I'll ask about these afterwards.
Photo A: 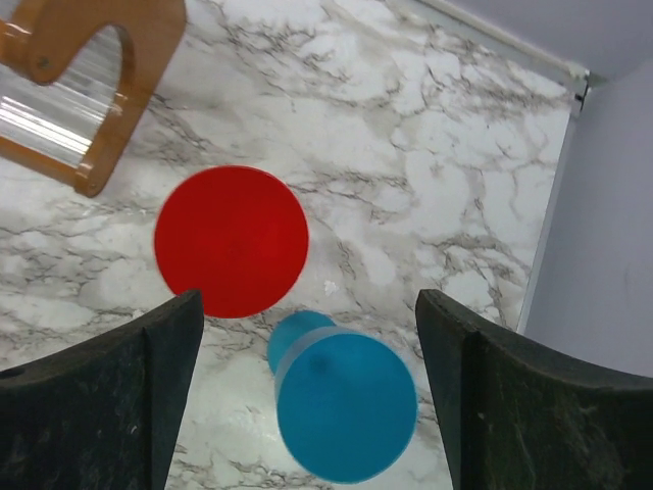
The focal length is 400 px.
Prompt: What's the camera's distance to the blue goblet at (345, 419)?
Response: 249mm

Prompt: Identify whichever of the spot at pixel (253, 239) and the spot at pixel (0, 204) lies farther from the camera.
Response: the spot at pixel (0, 204)

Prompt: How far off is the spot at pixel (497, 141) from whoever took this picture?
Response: 450mm

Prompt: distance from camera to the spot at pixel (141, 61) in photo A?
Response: 320mm

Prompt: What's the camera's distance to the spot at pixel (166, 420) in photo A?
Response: 113mm

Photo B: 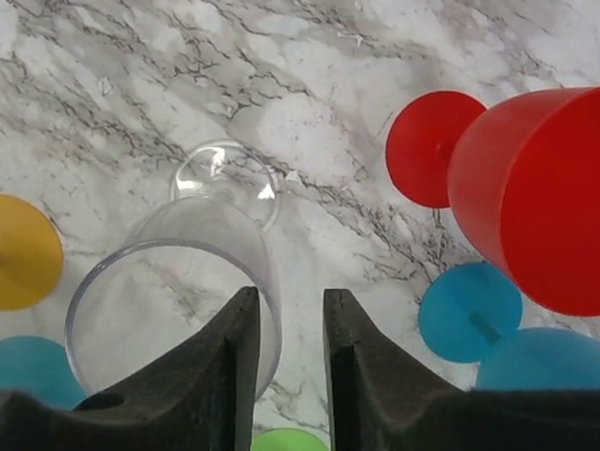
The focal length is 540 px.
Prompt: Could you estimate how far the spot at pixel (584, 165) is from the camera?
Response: 181mm

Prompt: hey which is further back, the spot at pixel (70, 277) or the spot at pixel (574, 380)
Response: the spot at pixel (70, 277)

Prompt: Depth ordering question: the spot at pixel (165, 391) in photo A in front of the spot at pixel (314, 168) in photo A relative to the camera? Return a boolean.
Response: true

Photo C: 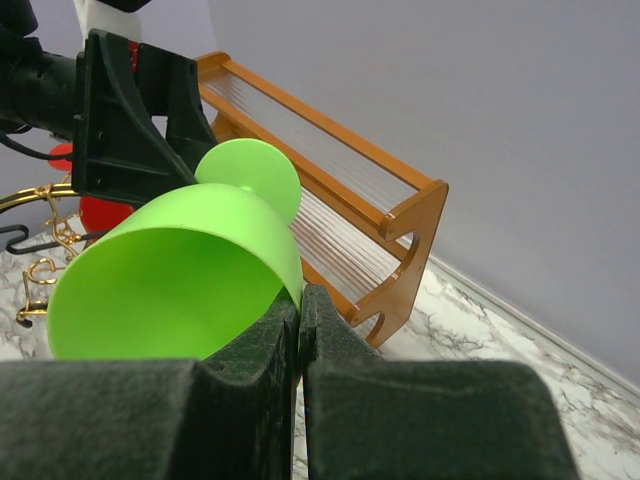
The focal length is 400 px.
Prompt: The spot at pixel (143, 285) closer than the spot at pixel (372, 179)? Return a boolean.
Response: true

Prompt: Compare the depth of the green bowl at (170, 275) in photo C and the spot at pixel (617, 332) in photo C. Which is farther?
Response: the spot at pixel (617, 332) in photo C

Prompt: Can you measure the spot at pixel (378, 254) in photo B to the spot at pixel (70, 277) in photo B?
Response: 199mm

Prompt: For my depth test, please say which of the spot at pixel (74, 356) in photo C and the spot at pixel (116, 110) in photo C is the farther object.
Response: the spot at pixel (116, 110) in photo C

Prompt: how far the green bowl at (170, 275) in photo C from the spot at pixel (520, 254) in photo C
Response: 607mm

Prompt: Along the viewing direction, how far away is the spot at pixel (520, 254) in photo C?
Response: 637mm

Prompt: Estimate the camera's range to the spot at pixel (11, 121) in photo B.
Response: 317mm

